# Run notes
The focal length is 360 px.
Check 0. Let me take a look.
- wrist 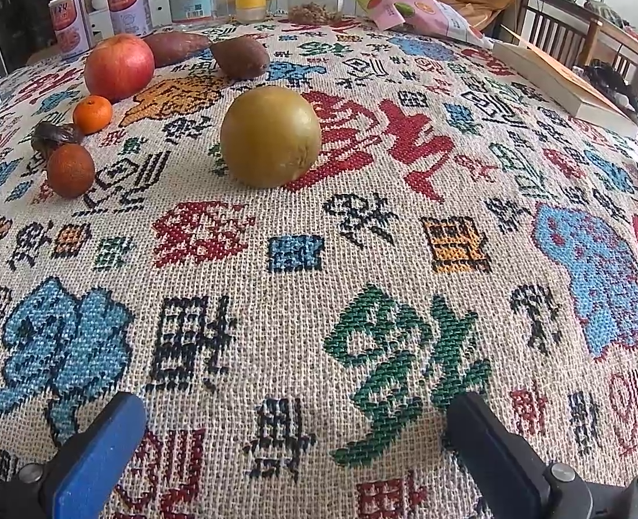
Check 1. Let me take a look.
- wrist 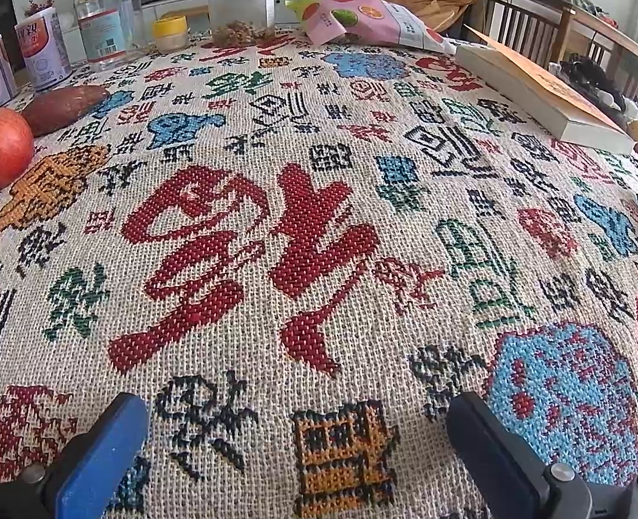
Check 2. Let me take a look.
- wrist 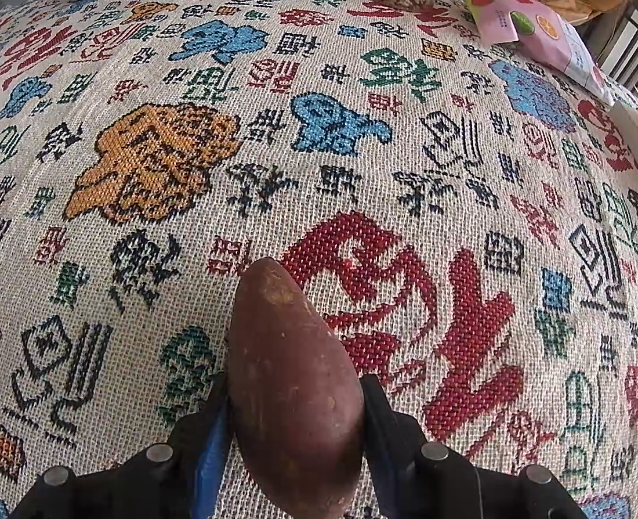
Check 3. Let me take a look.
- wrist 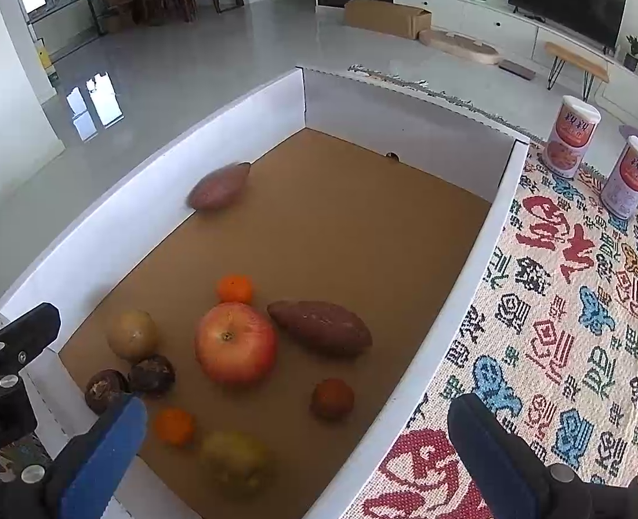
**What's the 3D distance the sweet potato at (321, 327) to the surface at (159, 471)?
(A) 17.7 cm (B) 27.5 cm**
A

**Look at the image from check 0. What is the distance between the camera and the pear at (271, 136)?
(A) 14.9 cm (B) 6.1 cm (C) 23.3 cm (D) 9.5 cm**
A

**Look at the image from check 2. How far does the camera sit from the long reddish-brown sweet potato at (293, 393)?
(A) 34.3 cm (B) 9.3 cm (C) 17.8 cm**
B

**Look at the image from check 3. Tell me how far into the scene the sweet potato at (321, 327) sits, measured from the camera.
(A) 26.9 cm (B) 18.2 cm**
A

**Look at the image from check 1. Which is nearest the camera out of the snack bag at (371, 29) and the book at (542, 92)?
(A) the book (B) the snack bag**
A

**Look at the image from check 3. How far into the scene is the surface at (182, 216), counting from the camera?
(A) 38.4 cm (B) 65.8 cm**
A

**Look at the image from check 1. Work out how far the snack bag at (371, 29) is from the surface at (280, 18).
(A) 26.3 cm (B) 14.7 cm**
B

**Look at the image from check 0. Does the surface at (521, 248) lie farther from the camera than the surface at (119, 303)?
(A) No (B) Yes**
B

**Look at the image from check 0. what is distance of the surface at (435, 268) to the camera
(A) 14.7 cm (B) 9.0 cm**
A

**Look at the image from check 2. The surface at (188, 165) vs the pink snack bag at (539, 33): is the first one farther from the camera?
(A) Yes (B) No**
B

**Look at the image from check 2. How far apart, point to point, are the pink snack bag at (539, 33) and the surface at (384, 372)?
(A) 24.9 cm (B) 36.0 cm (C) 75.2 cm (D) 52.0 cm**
B

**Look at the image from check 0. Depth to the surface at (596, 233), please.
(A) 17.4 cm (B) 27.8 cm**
A

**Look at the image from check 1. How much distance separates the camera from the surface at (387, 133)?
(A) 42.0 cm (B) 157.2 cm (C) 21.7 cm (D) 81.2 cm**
C

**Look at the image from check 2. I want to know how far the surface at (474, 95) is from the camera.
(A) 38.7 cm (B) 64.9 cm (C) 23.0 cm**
C

